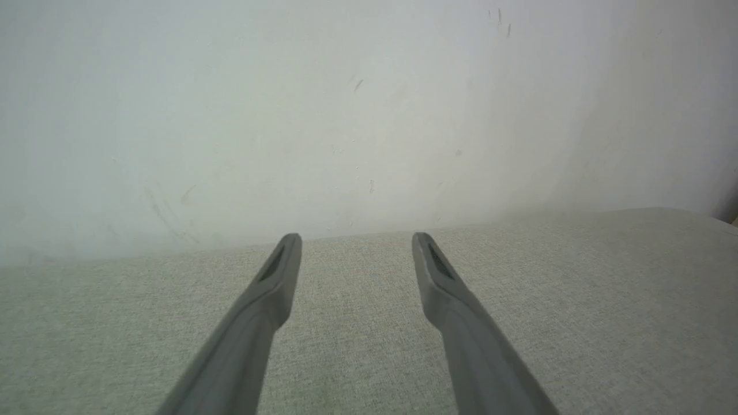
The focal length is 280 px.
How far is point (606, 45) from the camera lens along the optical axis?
1.282 feet

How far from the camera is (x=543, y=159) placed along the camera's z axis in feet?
1.524

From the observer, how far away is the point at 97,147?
279 millimetres

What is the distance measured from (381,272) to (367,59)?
0.747 ft

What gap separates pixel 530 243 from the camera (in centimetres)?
29.2

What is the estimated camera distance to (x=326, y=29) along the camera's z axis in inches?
11.28

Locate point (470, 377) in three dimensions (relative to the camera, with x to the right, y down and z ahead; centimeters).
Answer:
(2.2, 3.9, 6.2)

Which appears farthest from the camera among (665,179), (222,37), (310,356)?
(665,179)

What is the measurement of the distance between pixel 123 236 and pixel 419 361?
1.207 ft

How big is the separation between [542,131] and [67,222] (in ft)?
2.078

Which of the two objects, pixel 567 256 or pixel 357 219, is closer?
pixel 567 256

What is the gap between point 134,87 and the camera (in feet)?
0.867

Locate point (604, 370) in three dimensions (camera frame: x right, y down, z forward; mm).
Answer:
(139, 102, 161)

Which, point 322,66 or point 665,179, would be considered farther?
point 665,179

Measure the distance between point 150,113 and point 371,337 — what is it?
0.297 metres

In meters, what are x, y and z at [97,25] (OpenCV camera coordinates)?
(-0.235, -0.151, 0.234)

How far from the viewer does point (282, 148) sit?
1.094ft

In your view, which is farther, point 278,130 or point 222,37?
point 278,130

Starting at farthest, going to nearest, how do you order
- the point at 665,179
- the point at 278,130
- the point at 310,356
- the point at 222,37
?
the point at 665,179 → the point at 278,130 → the point at 222,37 → the point at 310,356

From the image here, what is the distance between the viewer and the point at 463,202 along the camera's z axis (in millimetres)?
459

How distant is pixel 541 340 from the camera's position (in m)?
0.179

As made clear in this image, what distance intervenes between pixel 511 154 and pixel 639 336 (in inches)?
11.92

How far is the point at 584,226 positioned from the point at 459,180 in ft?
0.545
